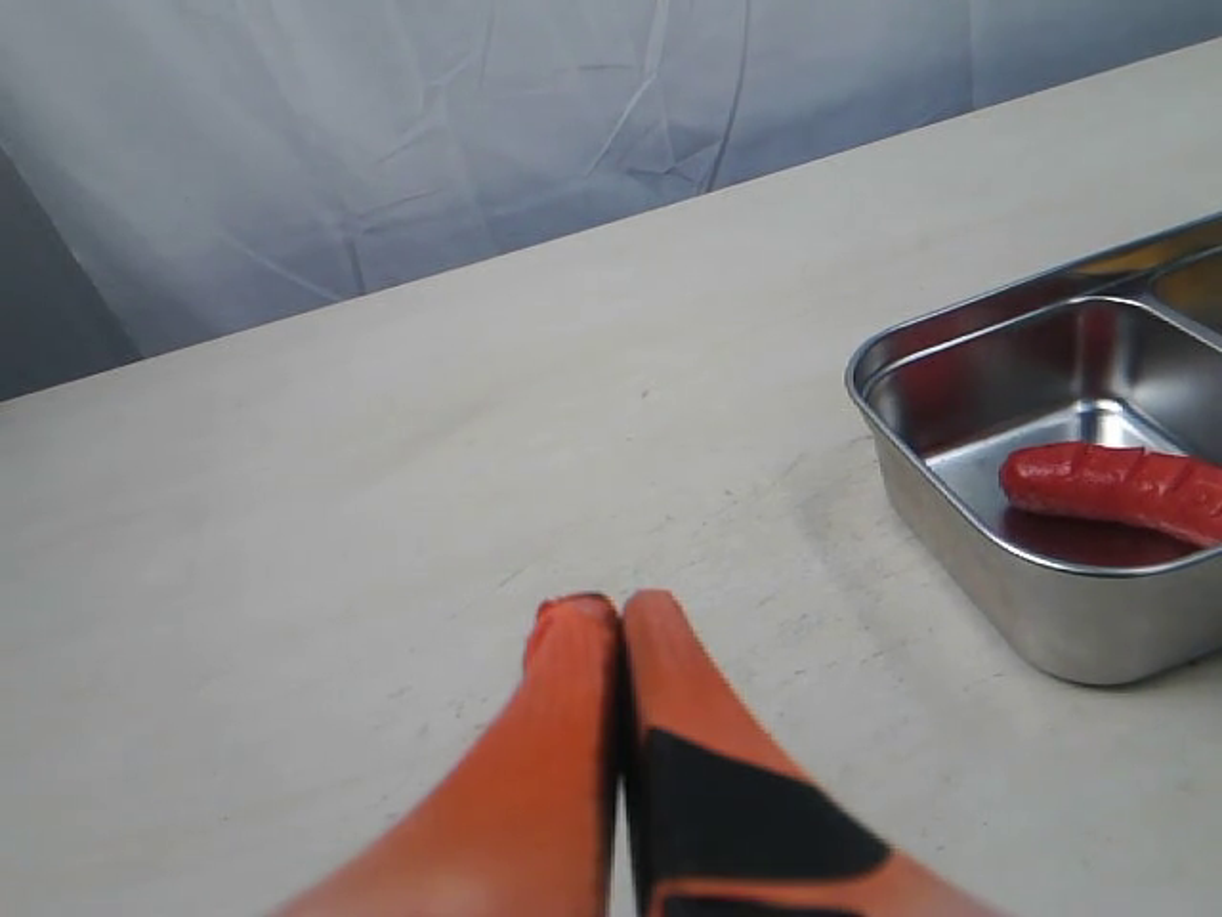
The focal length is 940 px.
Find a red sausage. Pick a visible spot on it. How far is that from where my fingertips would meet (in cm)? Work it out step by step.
Where the fingertips would meet: at (621, 666), depth ≈ 12.0 cm
Red sausage: at (1159, 491), depth ≈ 32.5 cm
Ahead = object depth − fingertip depth = 32.5 − 12.0 = 20.5 cm
Right of the fingertips ≈ 18.7 cm
Down from the fingertips ≈ -0.6 cm
Total distance = √(ahead² + right² + down²) = √(20.5² + 18.7² + (-0.6)²) = 27.8 cm
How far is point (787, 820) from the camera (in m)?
0.07
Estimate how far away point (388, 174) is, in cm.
71.0
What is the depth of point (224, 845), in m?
0.33
